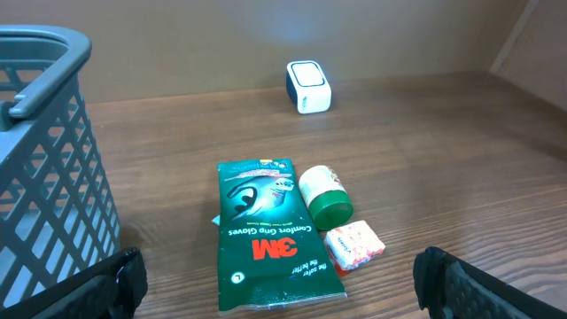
Q1. how far left right up down to get on the packet located at column 276, row 271
Roughly is fine.
A1. Move 9 millimeters left and 193 millimeters down.

Q2. The green lid located at column 331, row 206 — left of the gripper or not?
A2. no

Q3. How far in the gripper's pointing direction does the packet located at column 276, row 271 lie beyond the fingertips? Roughly is fine.
A3. 175 millimeters more.

Q4. Along the gripper's pointing direction, how far is the fingertip plane from the green lid located at column 331, row 206? Roughly is fine.
A4. Approximately 275 millimeters.

